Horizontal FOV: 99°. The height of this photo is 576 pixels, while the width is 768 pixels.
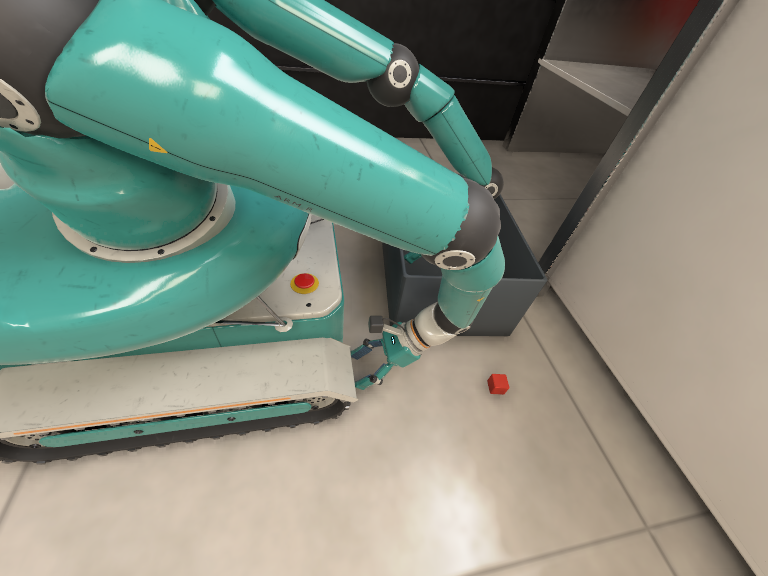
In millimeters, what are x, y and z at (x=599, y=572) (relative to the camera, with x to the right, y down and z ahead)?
(337, 445, 516)

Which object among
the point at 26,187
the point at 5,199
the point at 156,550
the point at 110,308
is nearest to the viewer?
the point at 26,187

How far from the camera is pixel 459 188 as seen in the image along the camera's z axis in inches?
11.69

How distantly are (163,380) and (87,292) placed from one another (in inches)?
9.87

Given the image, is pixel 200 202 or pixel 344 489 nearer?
pixel 200 202

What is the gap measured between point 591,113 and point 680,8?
0.406 m

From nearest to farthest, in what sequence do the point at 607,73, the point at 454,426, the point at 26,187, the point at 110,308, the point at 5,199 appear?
the point at 26,187
the point at 110,308
the point at 5,199
the point at 454,426
the point at 607,73

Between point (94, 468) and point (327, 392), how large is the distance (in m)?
0.407

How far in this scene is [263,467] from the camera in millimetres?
563

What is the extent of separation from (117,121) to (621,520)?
2.761 ft

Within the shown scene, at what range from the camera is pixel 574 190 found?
1367 mm

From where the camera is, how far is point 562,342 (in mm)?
818

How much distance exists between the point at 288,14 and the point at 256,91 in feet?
1.258

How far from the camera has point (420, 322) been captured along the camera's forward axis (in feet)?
1.978

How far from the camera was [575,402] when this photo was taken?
27.96 inches

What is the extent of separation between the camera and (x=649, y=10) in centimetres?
123.1

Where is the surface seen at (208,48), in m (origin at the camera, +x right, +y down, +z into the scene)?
(-0.102, -0.140, 0.192)

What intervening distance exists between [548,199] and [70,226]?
1395mm

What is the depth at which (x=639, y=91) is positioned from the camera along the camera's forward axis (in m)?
1.106

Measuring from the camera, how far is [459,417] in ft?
2.165

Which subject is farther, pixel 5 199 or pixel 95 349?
pixel 5 199

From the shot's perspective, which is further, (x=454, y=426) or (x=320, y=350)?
(x=454, y=426)

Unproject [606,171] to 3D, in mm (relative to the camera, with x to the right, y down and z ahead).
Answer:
(439, -230, 650)
